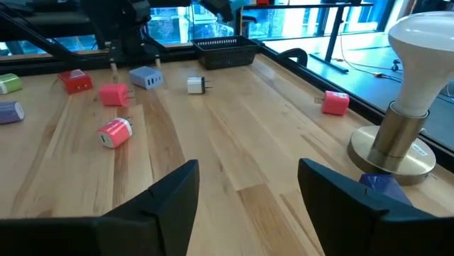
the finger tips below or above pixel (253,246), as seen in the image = above
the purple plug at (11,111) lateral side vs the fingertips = left
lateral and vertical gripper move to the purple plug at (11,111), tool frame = left: 14.0 inches and down: 1.8 inches
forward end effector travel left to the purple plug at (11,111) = 9.7 inches
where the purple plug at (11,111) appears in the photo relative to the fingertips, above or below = above
